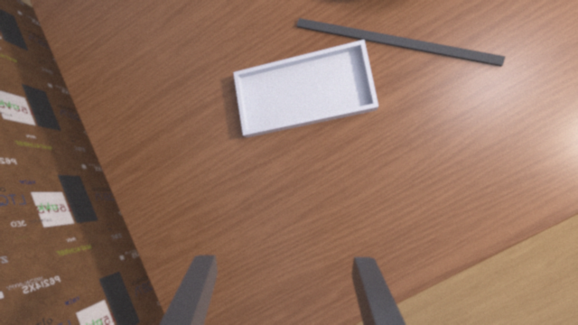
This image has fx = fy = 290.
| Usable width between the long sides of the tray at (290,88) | 6 centimeters |
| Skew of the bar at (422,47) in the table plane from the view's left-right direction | 17° |
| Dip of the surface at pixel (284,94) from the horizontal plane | 0° |
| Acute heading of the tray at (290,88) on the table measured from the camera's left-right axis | 10° |
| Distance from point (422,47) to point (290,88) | 13 centimeters |
